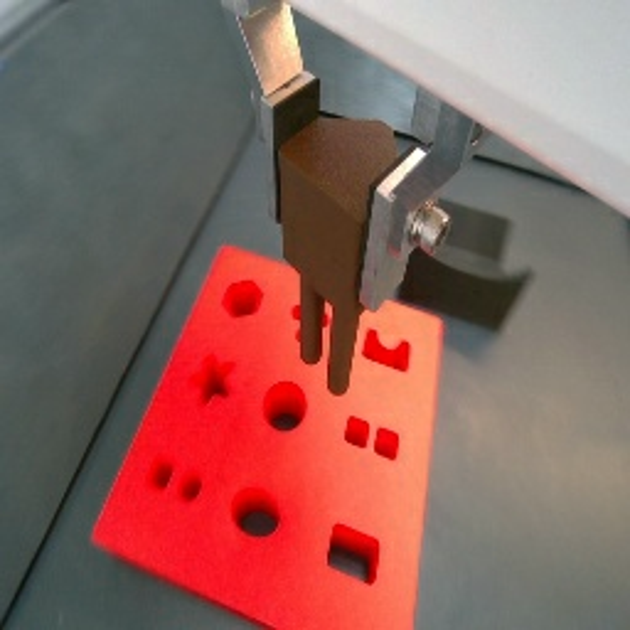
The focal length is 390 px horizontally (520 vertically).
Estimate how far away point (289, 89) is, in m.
0.13
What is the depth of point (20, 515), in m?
0.30
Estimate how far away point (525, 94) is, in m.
0.06
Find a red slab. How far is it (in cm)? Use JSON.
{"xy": [345, 483], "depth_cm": 29.8}
